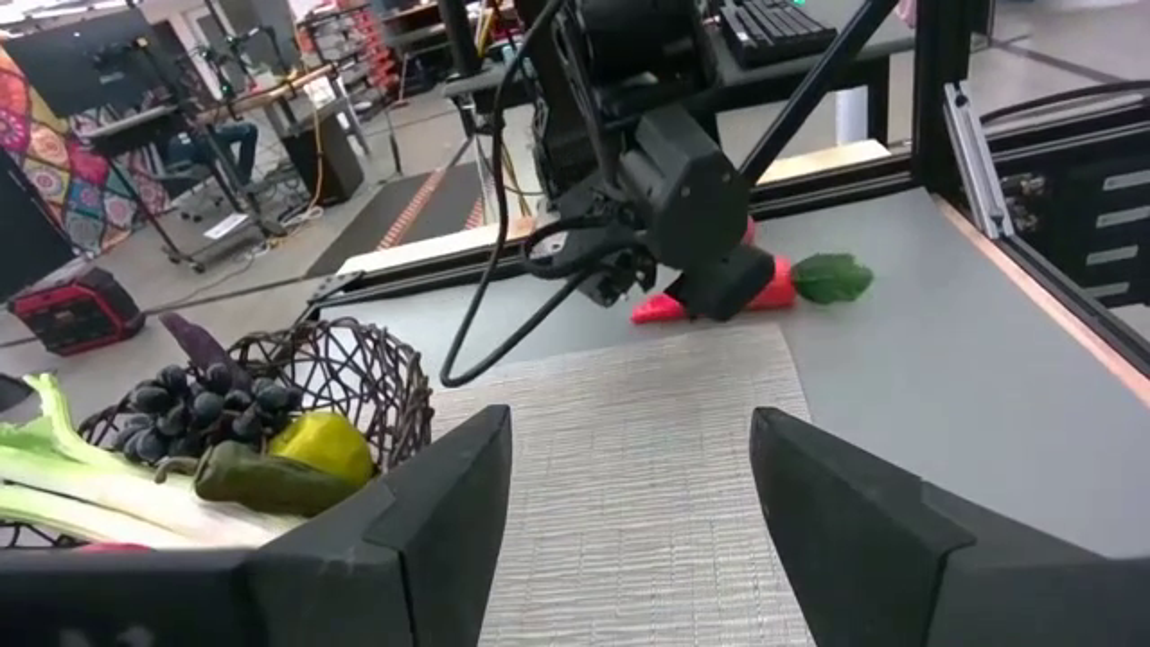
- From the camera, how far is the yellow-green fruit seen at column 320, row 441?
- roughly 39.7 centimetres
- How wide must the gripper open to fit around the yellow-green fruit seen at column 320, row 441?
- roughly 4.0 centimetres
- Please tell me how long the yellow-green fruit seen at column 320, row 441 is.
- roughly 6.1 centimetres
